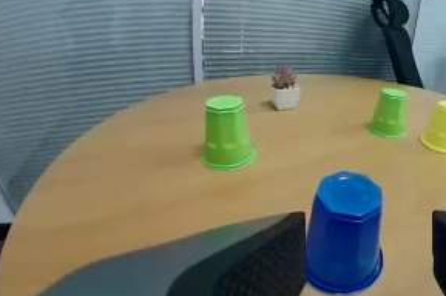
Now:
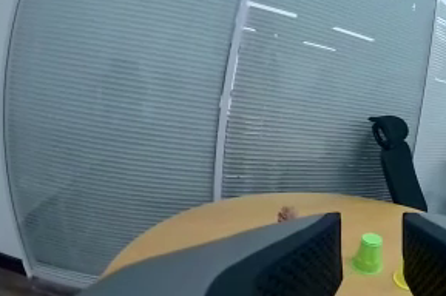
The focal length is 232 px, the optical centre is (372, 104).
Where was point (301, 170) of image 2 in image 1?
[292, 57]
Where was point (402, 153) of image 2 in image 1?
[402, 37]
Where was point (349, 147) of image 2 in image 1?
[344, 31]
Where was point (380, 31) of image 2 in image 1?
out of view
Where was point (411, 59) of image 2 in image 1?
out of view
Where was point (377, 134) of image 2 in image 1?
[375, 16]
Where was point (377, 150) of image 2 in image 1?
[374, 37]
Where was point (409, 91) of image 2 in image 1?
out of view
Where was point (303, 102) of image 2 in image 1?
out of view
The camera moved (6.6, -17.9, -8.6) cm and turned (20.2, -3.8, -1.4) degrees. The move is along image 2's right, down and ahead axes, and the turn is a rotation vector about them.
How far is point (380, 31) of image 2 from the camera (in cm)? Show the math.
In image 1: out of view, so can't triangulate
Estimated depth ≈ 121.3 cm
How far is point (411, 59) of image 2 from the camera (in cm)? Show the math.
In image 1: out of view, so can't triangulate
Estimated depth ≈ 134.3 cm
